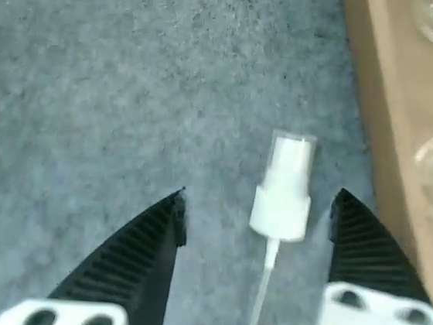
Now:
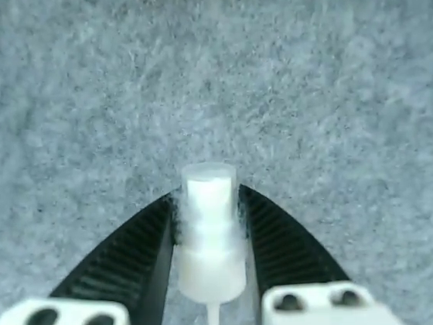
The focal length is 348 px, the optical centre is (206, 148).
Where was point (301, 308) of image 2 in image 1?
on the gripper
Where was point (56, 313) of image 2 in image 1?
on the gripper
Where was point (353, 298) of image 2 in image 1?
on the gripper
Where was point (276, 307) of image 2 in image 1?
on the gripper
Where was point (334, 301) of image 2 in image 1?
on the gripper
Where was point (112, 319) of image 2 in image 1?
on the gripper
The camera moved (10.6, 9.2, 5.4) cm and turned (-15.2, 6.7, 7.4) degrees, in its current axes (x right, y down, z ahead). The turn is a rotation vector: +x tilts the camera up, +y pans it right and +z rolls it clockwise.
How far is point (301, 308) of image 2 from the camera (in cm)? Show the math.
Match in image 1: it moves with the camera, so can't triangulate
Depth by eye: about 7.4 cm
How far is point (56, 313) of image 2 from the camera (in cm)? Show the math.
Match in image 1: it moves with the camera, so can't triangulate
Depth by eye: about 7.3 cm
